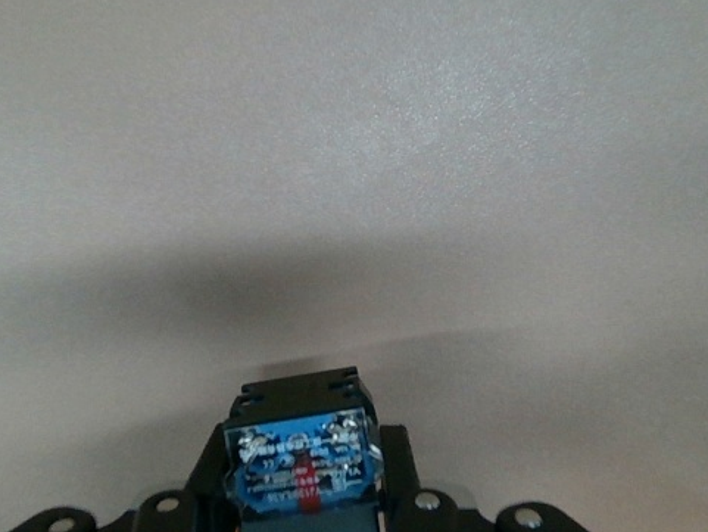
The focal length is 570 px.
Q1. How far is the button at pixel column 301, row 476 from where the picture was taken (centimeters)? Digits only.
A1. 13.5

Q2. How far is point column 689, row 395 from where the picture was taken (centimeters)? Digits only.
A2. 19.2

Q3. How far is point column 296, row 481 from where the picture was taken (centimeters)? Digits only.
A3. 13.5

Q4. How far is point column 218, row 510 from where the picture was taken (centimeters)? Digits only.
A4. 12.9

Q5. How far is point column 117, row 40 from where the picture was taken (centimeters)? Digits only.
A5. 17.3

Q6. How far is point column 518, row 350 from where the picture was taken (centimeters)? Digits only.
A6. 18.9

